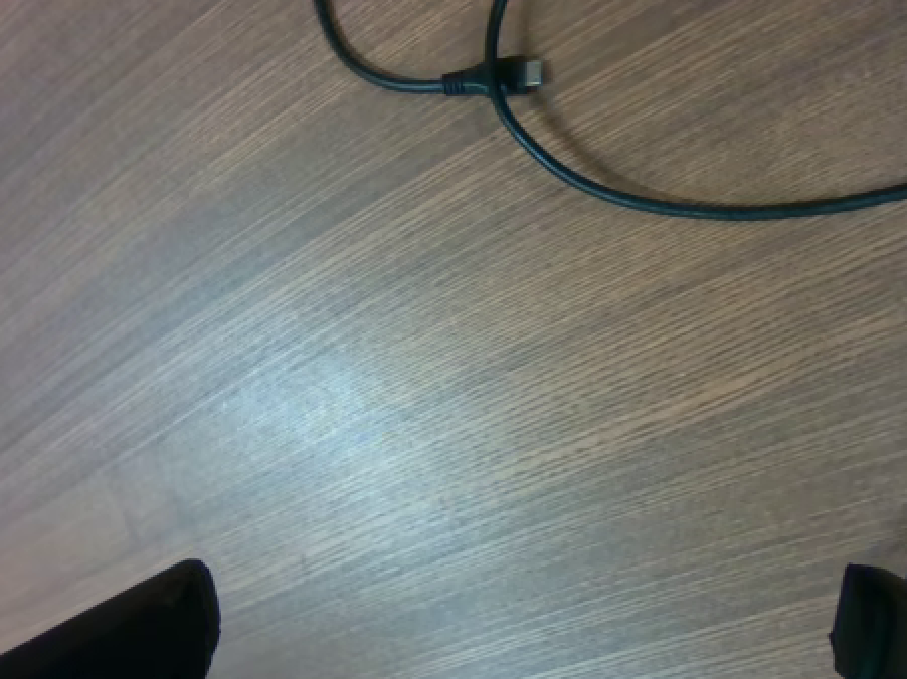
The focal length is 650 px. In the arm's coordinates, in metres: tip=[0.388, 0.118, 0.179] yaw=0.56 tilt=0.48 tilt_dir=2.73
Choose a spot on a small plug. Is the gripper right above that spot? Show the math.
Small plug: at (517, 69)
Where the gripper would land: (663, 425)
Offset right in the picture: about -0.064 m
Offset up in the picture: about 0.152 m
Picture right, in the arm's axes = (cos(yaw), sin(yaw)) = (cos(0.56), sin(0.56)) = (0.847, 0.531)
Picture up, in the arm's axes = (-sin(yaw), cos(yaw)) = (-0.531, 0.847)
Move = offset right * picture right + offset up * picture up = -0.064 * (0.847, 0.531) + 0.152 * (-0.531, 0.847) = (-0.135, 0.095) m
New position = tip + move = (0.388, 0.118) + (-0.135, 0.095) = (0.253, 0.213) m
Distance to move = sqrt((-0.135)^2 + 0.095^2) = 0.165 m
Lined up (within 0.02 m)? 0.165 >= 0.02, so no
